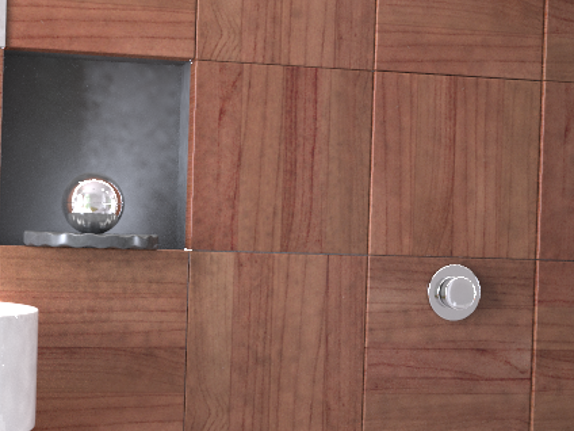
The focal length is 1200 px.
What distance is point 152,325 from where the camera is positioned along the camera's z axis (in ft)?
6.49

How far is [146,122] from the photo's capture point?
2094 mm

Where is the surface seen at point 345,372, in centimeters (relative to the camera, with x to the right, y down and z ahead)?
(10, 27, 208)

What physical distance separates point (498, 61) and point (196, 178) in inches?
23.0

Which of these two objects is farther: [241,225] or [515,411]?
[515,411]

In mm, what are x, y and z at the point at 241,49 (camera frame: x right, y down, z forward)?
(-77, -279, 2026)

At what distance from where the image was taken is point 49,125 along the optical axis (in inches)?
80.5

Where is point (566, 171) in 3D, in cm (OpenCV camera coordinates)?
(50, -8, 219)

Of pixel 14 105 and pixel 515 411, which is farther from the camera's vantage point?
pixel 515 411

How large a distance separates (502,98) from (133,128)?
2.15 feet

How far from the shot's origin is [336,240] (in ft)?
6.81

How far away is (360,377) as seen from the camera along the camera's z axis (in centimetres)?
209

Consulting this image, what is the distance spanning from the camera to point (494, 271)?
216 centimetres

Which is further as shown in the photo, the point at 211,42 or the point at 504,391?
the point at 504,391

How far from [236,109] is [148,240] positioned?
0.93 feet

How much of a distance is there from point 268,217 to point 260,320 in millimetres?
175

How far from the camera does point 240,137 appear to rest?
6.64 ft

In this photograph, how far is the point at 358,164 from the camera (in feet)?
6.85

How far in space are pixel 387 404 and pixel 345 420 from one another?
0.26ft

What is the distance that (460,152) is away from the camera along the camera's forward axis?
2142 millimetres

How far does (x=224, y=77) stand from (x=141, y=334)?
45 cm
